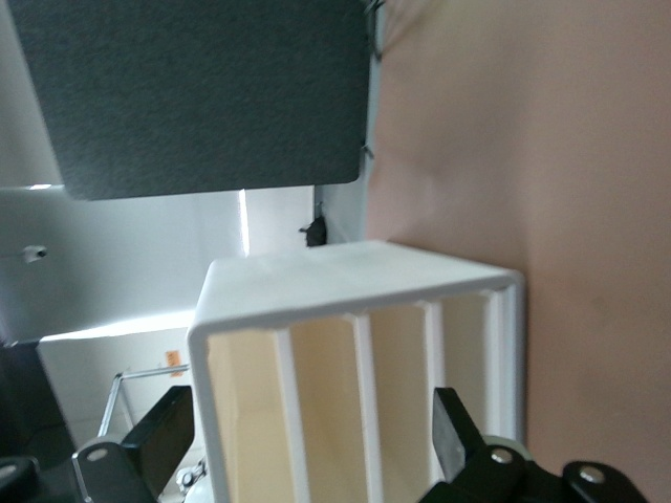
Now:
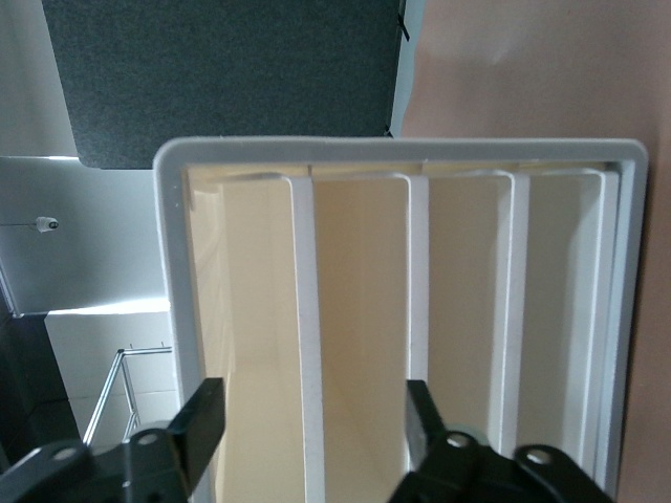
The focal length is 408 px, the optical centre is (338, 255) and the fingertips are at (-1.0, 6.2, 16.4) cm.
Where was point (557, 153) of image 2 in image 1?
[457, 289]
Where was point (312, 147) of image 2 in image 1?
[287, 313]
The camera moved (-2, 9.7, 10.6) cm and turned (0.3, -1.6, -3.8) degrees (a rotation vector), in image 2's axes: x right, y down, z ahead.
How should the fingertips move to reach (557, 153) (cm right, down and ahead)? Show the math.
In image 1: (457, 289)
Lens distortion: small
With the camera's turn undone = (457, 289) rotated by (-0.3, 1.6, 3.8) degrees = (467, 300)
Shift in y = 300 − 153 = 147 px
Pixels from centre = 300 − 255 = 45 px
Depth = (focal length × move down − pixels from centre × move ahead) / shift = (408 × 9.7 − 45 × 10.6) / 147 = (3957.6 − 477) / 147 = 3480.6 / 147 = 23.7 cm
Right of the camera = (x − centre x) × depth / focal length = (557 − 338) × 23.7 / 408 = 12.7 cm
Down from the camera = (y − centre y) × depth / focal length = (153 − 255) × 23.7 / 408 = -5.9 cm
Offset = (right, down, depth) − fingertips = (12.7, -5.9, 23.7) − (-1.0, 6.2, 16.4) = (13.7, -12.1, 7.3) cm
Between the fingers? no
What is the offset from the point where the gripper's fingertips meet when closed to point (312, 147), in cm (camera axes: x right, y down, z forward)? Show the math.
In image 1: (287, 313)
Lens distortion: small
With the camera's turn undone = (287, 313) rotated by (-0.3, 1.6, 3.8) degrees = (295, 312)
Shift in y = 312 − 147 = 165 px
Pixels from centre = 312 − 255 = 57 px
Depth = (focal length × move down − pixels from centre × move ahead) / shift = (408 × 9.7 − 57 × 10.6) / 165 = (3957.6 − 604.2) / 165 = 3353.4 / 165 = 20.3 cm
Right of the camera = (x − centre x) × depth / focal length = (312 − 338) × 20.3 / 408 = -1.3 cm
Down from the camera = (y − centre y) × depth / focal length = (147 − 255) × 20.3 / 408 = -5.4 cm
Offset = (right, down, depth) − fingertips = (-1.3, -5.4, 20.3) − (-1.0, 6.2, 16.4) = (-0.3, -11.6, 3.9) cm
Between the fingers? no
